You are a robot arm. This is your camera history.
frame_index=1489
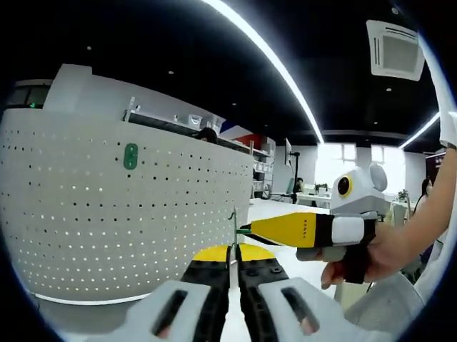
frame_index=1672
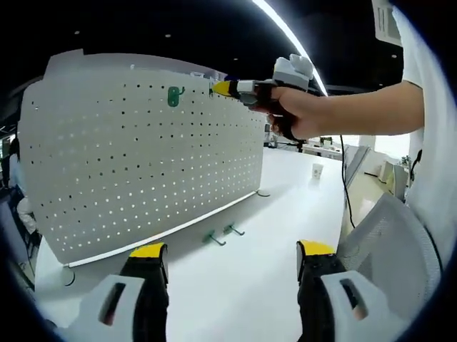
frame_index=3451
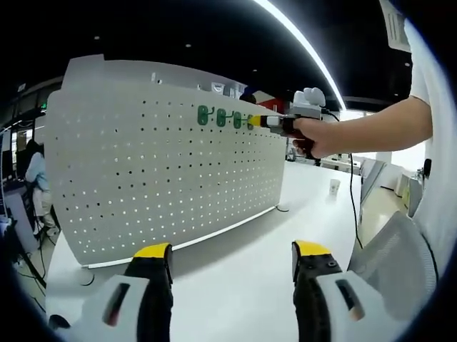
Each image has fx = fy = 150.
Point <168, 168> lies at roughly 0.286 metres from the camera.
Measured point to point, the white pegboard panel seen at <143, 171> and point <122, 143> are 0.068 metres apart.
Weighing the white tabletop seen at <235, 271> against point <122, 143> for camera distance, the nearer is point <122, 143>.
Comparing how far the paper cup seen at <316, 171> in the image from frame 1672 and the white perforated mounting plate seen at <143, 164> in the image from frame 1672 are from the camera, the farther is the paper cup.
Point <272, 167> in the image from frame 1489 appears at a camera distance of 4.874 metres.
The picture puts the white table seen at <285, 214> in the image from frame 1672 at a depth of 0.447 metres.
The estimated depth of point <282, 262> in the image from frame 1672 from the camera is 0.260 metres.
